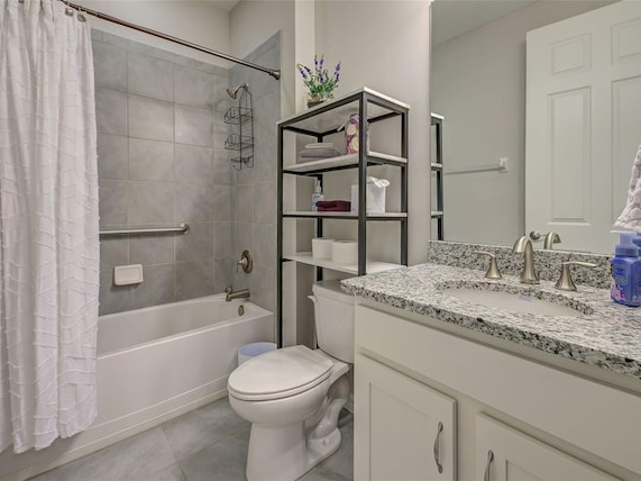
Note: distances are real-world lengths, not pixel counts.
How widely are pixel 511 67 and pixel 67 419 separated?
88.8 inches

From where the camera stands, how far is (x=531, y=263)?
41.9 inches

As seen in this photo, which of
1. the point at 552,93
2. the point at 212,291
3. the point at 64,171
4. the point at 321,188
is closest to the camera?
the point at 552,93

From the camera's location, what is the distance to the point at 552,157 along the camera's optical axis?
1110 millimetres

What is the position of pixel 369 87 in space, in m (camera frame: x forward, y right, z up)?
(1.70, 0.26, 0.80)

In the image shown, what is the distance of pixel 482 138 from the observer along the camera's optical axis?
4.29ft

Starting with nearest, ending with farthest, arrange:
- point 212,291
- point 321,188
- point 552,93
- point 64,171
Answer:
point 552,93, point 64,171, point 321,188, point 212,291

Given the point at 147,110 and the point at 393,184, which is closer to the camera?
the point at 393,184

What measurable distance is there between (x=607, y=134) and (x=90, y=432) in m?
2.36

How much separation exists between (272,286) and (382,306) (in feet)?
4.33

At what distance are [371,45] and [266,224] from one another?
1219mm

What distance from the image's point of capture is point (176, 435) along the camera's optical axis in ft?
5.35

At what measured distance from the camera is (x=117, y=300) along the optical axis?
216 centimetres

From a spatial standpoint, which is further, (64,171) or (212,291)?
(212,291)

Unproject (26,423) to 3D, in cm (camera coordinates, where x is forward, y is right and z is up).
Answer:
(130, -115, -72)

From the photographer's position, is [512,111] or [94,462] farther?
[94,462]

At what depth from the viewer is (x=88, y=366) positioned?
1.42 meters

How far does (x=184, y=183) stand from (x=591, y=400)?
8.09 feet

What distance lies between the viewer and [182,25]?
2.37 metres

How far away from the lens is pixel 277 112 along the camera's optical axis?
2072 mm

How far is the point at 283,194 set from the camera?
6.42 feet

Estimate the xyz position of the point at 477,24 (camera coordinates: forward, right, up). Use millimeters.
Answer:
(1300, 636, 873)

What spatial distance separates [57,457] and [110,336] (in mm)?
716
